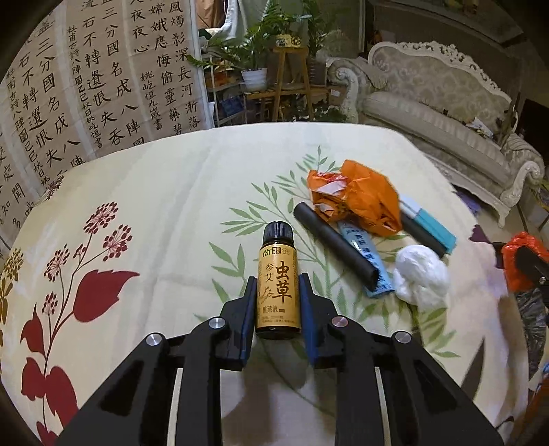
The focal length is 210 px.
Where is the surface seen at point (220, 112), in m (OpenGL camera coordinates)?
(-0.393, 0.811, -1.236)

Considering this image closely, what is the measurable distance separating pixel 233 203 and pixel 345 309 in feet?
0.43

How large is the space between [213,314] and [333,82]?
1.81m

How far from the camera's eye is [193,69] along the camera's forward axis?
74.4 cm

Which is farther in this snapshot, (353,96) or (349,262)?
(353,96)

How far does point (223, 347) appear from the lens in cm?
6.8

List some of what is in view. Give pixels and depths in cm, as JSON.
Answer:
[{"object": "small amber bottle", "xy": [279, 279], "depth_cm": 10.8}, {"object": "crumpled orange wrapper", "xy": [357, 197], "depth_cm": 14.0}, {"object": "white tissue wad", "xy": [420, 277], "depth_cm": 10.5}, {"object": "blue sachet", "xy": [372, 258], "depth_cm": 13.6}, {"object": "blue-and-white tube", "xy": [428, 222], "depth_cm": 15.8}, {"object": "black tube", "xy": [334, 245], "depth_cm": 14.1}]

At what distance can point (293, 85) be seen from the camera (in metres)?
1.08

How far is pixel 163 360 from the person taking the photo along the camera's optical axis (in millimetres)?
56

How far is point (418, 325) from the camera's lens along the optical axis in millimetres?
110

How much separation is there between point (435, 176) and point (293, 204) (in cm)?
21.1

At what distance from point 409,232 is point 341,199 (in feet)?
0.25

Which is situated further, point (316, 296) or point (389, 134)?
point (389, 134)

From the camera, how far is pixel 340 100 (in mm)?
1419

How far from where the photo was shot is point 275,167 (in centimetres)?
22.8

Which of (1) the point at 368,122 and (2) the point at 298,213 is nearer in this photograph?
(2) the point at 298,213

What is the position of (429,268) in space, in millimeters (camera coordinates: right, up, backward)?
(91, -23, -101)

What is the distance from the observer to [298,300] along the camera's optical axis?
0.10 m
